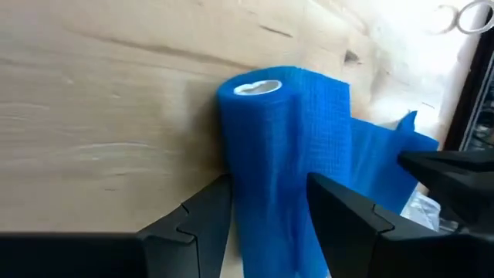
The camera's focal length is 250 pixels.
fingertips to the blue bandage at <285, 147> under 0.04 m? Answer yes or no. yes
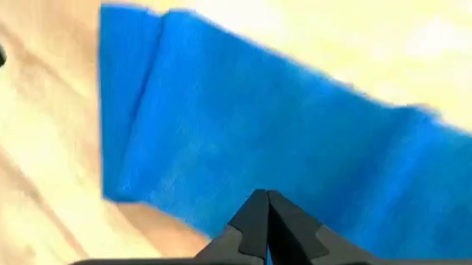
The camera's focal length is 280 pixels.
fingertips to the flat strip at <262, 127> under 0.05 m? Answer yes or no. yes
